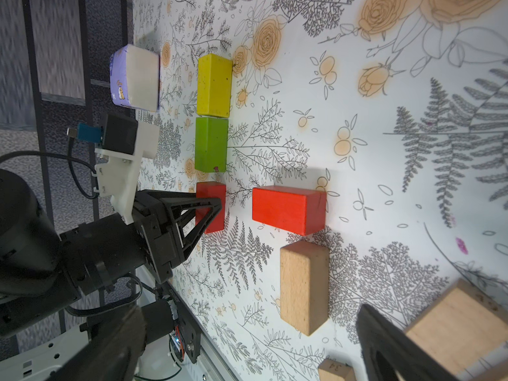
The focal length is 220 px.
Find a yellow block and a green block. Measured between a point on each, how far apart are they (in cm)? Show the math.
Yellow block: at (212, 99), depth ≈ 25.0 cm
Green block: at (212, 128), depth ≈ 25.8 cm
Difference across the image ≈ 2.8 cm
Depth difference = 25.8 - 25.0 = 0.8 cm
Distance = √(difference across the image² + depth difference²) = √(2.8² + 0.8²) = 2.9 cm
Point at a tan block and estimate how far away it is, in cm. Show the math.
Position in the image: (303, 256)
Edge pixels: (280, 287), (328, 287)
Span in pixels = 328 - 280 = 48 px
Actual span ≈ 3.9 cm
Distance = focal length × actual span / span in pixels = 220 × 3.9 / 48 = 17.9 cm
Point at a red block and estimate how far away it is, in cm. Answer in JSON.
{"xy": [288, 208], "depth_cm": 17.3}
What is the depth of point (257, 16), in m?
0.221
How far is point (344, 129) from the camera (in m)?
0.164
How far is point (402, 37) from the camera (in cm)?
13.3
